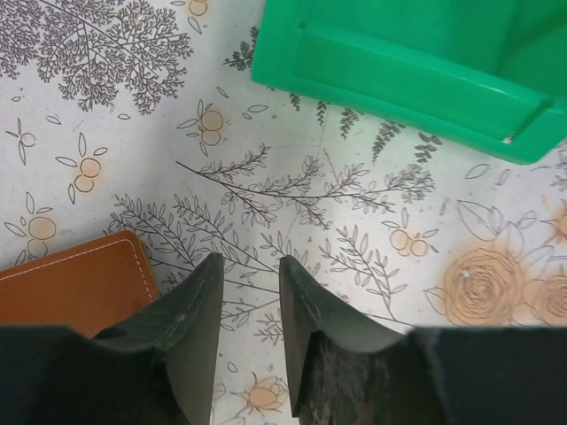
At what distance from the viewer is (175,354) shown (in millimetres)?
62

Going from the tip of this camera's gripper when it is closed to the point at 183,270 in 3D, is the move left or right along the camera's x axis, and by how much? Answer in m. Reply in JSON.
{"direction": "left", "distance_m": 0.034}

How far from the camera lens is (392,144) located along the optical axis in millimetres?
186

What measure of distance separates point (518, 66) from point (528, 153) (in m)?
0.04

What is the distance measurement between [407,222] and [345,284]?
0.138 ft

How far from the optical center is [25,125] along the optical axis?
0.550 ft

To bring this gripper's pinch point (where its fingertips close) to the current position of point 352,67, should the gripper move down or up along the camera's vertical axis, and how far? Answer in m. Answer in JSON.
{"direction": "up", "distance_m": 0.072}

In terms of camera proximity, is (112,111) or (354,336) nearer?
(354,336)

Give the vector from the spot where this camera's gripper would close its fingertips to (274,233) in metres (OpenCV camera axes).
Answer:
(0.008, -0.010, 0.033)

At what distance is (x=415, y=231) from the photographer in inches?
7.44

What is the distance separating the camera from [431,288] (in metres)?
0.19

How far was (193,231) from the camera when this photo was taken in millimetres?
178

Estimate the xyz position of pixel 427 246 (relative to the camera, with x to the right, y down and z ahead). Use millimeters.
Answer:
(69, 17, 190)

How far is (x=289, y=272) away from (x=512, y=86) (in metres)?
0.10

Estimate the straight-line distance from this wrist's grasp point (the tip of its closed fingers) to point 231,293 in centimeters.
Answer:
3.9

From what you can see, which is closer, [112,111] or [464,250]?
[112,111]

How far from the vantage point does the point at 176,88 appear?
17.4cm

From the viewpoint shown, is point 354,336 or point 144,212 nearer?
point 354,336

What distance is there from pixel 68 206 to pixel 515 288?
0.22m

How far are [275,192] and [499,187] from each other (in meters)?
0.11

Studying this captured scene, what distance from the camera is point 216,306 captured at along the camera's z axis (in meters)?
0.12

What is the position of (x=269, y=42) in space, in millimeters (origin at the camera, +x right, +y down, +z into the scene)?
(-5, -61, 137)

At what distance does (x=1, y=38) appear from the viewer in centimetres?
16.5

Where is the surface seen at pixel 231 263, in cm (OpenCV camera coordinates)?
(-2.5, 2.4, 18.0)

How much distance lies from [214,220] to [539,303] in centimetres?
16.4
